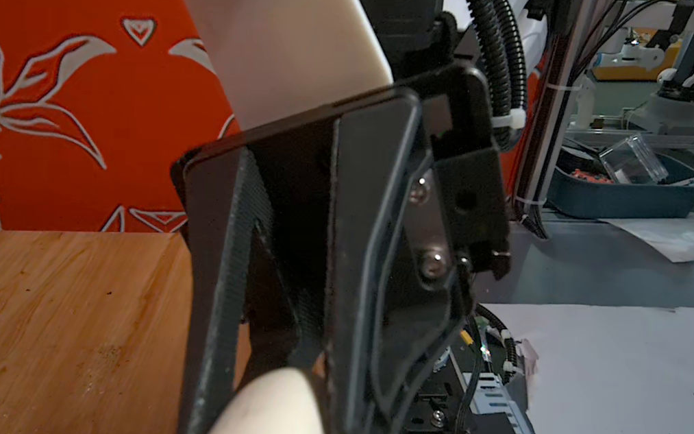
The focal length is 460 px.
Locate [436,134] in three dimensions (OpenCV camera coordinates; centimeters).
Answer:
(2.5, -2.2, 14.0)

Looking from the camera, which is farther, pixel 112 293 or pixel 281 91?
pixel 112 293

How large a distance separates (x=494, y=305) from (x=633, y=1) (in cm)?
41.0

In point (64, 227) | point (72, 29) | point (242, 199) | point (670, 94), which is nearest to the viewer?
point (242, 199)

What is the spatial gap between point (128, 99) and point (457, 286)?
25.28 inches

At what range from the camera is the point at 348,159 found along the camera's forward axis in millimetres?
108

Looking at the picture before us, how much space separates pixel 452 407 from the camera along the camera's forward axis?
417mm

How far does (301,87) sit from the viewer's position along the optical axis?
133mm

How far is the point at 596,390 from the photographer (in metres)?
0.468

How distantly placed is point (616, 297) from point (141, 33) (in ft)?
2.279

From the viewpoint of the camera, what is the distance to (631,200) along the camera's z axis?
0.783m

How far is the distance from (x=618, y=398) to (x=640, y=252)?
1.054 feet

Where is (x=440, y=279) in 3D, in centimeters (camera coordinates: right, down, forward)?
(2.5, 1.6, 12.9)

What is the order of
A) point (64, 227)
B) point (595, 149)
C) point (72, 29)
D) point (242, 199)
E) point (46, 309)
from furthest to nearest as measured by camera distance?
1. point (595, 149)
2. point (64, 227)
3. point (72, 29)
4. point (46, 309)
5. point (242, 199)

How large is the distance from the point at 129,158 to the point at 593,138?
3.193ft

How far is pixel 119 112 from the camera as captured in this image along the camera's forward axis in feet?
2.143

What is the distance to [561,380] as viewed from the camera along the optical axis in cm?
47.5

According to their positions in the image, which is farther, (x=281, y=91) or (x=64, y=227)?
(x=64, y=227)

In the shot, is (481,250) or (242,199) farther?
(481,250)

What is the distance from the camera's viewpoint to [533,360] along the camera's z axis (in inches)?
19.08

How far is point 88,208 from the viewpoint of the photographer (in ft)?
2.325

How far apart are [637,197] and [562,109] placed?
0.205 meters

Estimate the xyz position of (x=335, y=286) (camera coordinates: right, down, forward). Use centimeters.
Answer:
(-0.2, 1.2, 8.6)
